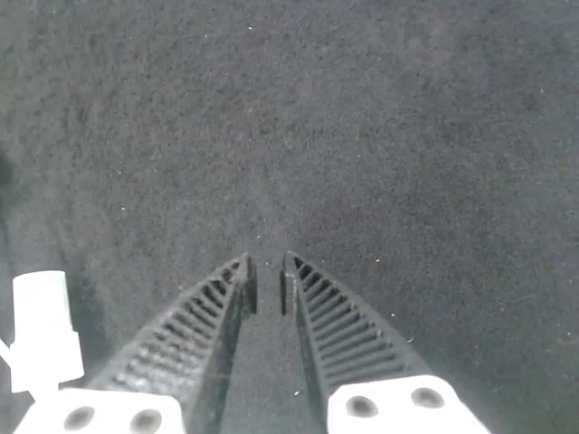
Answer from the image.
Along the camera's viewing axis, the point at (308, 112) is 0.187 meters out.
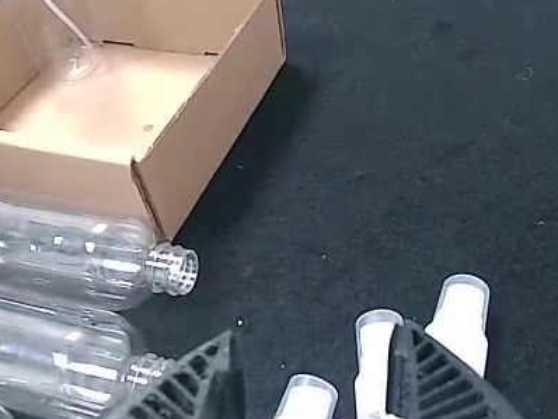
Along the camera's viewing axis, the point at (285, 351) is 0.229 meters out.
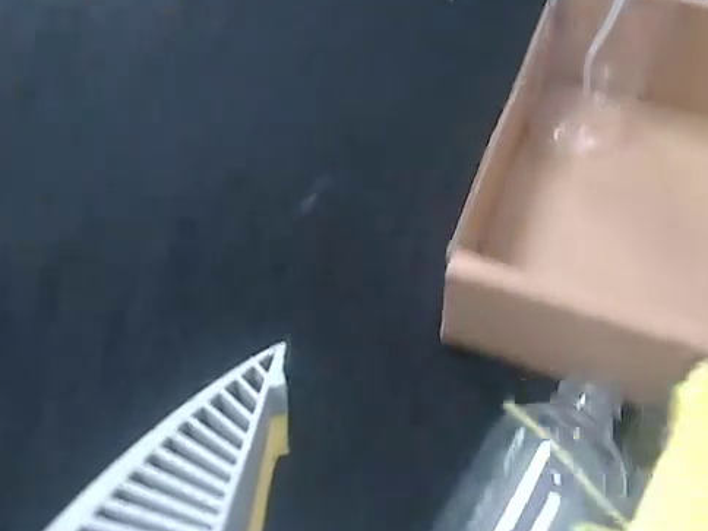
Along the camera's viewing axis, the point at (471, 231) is 0.250 meters out.
